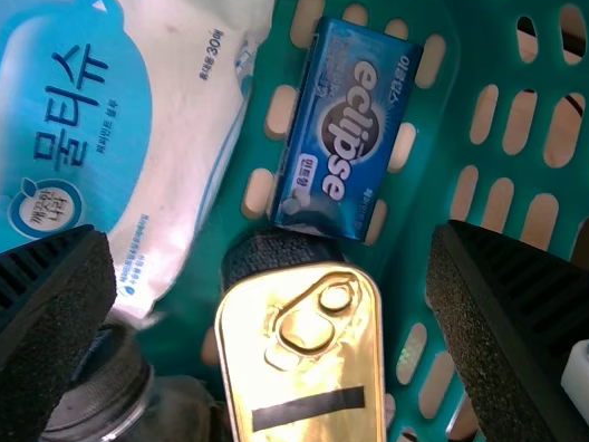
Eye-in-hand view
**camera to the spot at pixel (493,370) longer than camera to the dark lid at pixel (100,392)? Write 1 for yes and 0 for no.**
0

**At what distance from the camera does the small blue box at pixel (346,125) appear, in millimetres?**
155

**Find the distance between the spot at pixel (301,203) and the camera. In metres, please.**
0.161

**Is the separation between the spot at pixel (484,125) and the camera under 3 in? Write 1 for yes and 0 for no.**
0

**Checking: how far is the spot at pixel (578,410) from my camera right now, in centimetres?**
6.3

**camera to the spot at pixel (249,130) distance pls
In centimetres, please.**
17.3

